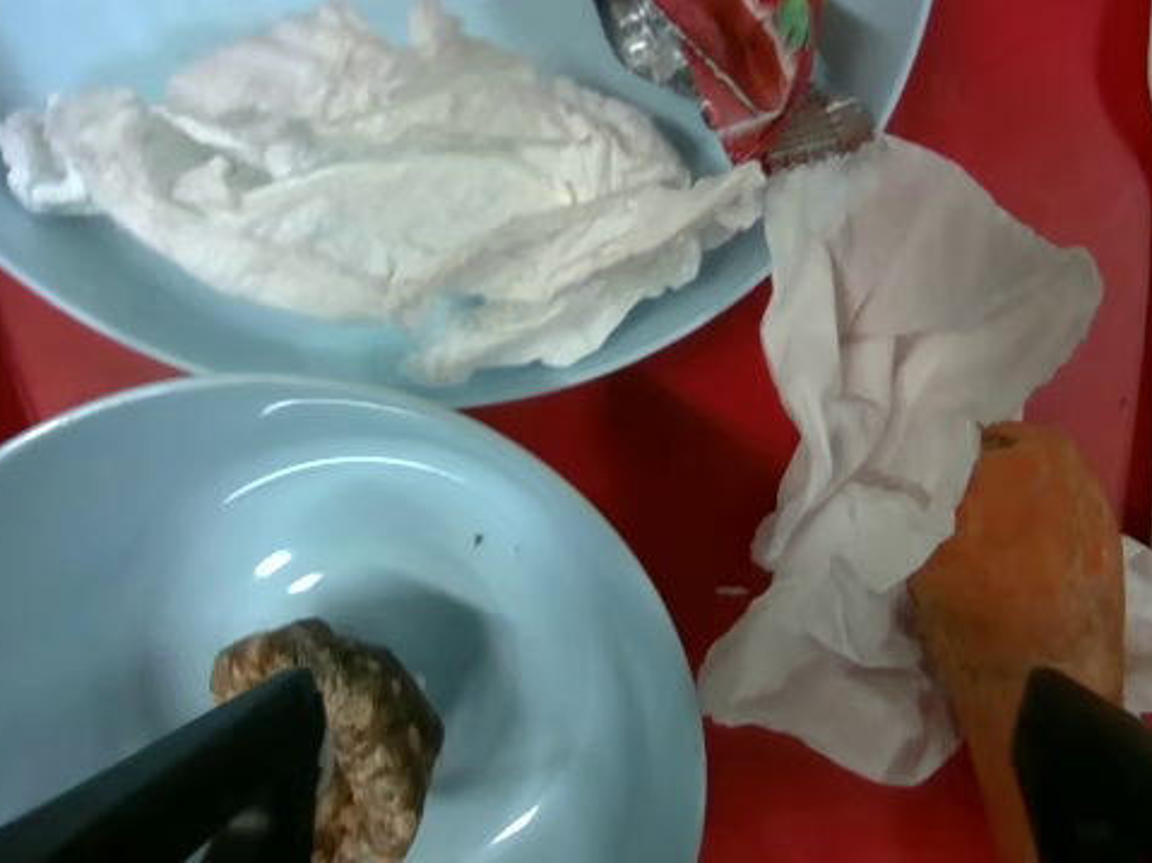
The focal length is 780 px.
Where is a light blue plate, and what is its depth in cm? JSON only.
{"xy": [229, 506], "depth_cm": 14.2}
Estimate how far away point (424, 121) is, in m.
0.120
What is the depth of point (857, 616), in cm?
14.5
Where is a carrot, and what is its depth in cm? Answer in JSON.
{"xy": [1020, 582], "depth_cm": 13.0}
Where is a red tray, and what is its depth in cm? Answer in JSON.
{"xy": [667, 438], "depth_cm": 15.7}
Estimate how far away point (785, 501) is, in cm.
15.0
